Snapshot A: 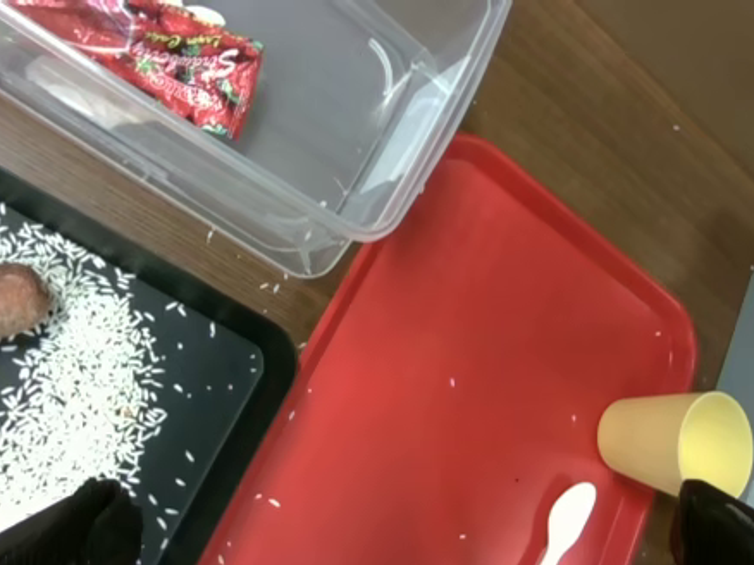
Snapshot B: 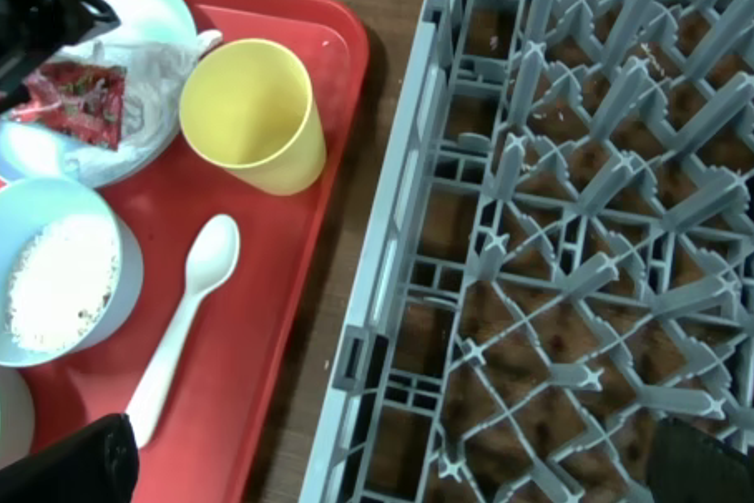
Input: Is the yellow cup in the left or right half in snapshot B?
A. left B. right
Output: A.
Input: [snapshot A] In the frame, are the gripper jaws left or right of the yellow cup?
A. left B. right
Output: A.
